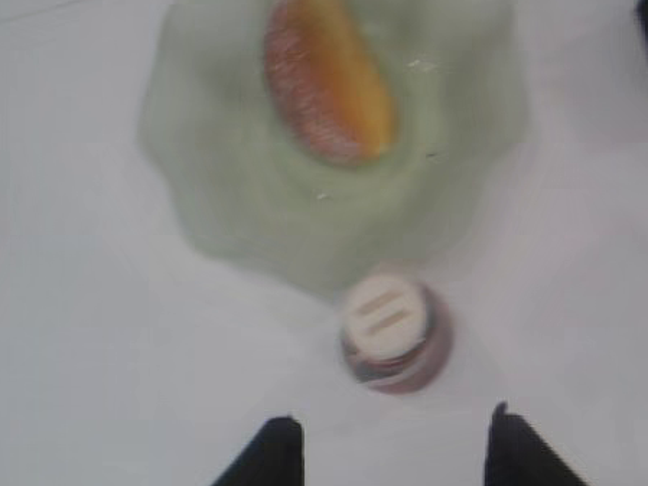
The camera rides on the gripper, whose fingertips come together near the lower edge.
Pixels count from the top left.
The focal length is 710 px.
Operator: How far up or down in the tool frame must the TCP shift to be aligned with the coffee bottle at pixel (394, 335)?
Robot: The up/down offset of the coffee bottle at pixel (394, 335) from the tool axis, in the end effector's frame, is 4 centimetres down.
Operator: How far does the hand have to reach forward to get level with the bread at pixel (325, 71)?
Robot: Still 31 centimetres.
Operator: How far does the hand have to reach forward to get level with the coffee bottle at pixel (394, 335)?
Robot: Still 14 centimetres.
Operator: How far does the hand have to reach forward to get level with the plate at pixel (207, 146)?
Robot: Still 33 centimetres.
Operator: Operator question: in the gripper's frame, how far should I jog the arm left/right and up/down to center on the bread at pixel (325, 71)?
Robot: The in-plane displacement from the gripper axis to the bread at pixel (325, 71) amounts to 3 centimetres left and 4 centimetres up.
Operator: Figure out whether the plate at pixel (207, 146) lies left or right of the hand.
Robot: I'm going with left.
